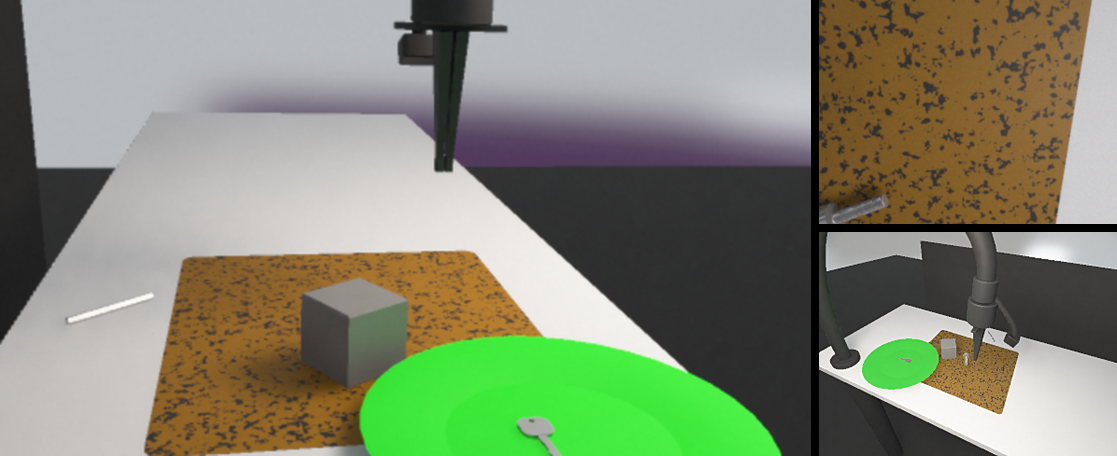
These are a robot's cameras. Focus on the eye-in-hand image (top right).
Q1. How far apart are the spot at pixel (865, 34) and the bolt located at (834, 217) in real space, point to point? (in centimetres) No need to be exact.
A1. About 13 centimetres apart.

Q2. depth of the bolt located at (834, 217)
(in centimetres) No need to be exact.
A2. I'd say 22 centimetres.

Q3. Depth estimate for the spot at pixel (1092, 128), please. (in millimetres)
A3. Its depth is about 219 millimetres.

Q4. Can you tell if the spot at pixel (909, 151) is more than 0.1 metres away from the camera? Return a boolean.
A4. True

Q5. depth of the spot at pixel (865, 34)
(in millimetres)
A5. 196 millimetres.

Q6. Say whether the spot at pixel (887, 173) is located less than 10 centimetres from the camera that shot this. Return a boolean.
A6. False

